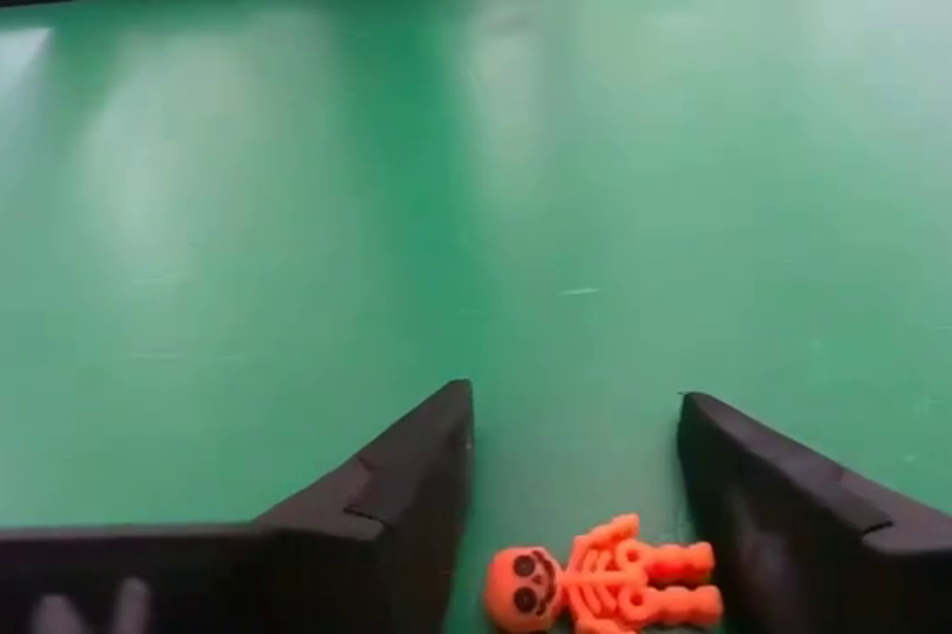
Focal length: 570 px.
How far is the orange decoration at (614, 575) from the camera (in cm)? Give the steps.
Real span ≈ 3.5 cm
Opposite edges: (486, 590), (713, 564)
Apparent span = √((713 - 486)² + (590 - 564)²) = 228 px
Distance from the camera = focal length × real span / apparent span = 570 × 3.5 / 228 = 8.8 cm
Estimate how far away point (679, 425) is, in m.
0.10
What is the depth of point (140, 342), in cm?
12.3
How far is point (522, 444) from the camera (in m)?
0.11
